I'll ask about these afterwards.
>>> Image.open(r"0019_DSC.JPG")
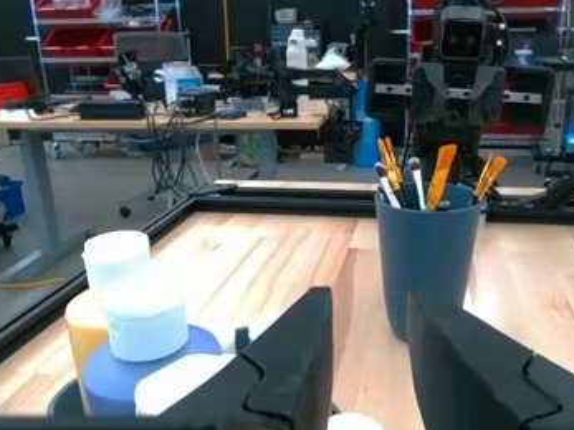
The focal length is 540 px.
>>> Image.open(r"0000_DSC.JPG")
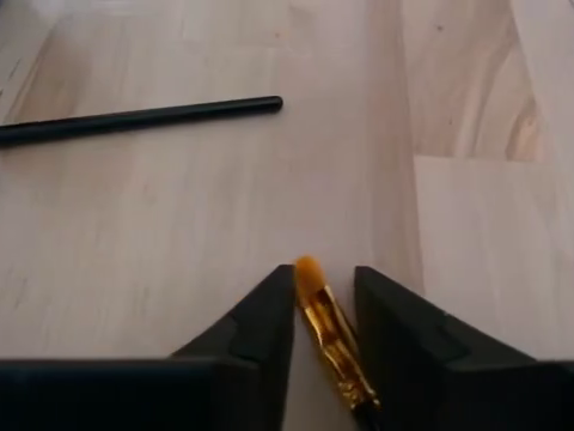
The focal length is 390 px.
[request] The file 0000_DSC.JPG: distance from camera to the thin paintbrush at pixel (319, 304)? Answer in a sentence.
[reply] Along the camera's viewing axis, the thin paintbrush at pixel (319, 304) is 4.3 inches out.
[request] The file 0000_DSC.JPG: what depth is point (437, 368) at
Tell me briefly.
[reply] The camera sees point (437, 368) at a depth of 2.3 inches.
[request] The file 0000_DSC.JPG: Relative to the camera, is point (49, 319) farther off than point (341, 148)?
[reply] no
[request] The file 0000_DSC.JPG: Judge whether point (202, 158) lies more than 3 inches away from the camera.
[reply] yes
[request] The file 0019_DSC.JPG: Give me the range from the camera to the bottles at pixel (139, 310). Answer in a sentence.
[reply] The picture puts the bottles at pixel (139, 310) at a depth of 9.1 inches.
